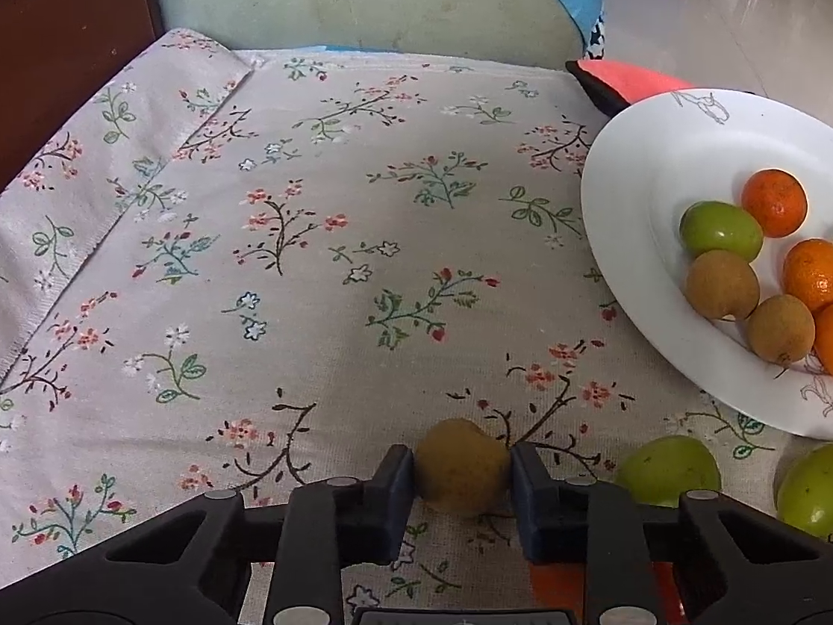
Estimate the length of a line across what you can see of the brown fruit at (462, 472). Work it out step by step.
Physical span ~ 2.7 cm
Edge pixels: (462, 418), (462, 517)
Span in pixels = 517 - 418 = 99 px
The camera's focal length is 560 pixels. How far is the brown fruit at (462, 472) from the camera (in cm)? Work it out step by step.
Distance from the camera = focal length * physical span / span in pixels = 560 * 2.7 / 99 = 15.3 cm
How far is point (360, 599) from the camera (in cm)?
14.5
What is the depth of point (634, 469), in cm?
15.2
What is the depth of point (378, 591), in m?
0.15
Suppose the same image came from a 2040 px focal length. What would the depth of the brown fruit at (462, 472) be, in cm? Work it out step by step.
Distance from the camera = focal length * physical span / span in pixels = 2040 * 2.7 / 99 = 55.6 cm
